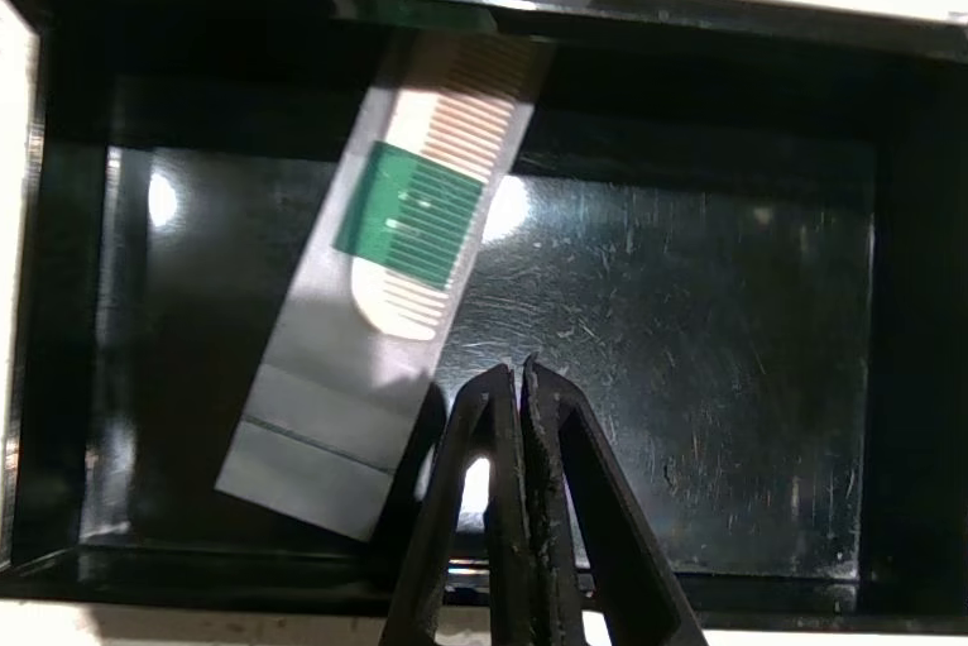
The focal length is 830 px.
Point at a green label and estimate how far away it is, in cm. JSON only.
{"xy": [406, 224], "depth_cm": 20.2}
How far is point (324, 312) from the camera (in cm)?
19.9
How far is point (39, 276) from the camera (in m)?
0.171
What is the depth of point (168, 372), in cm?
19.7
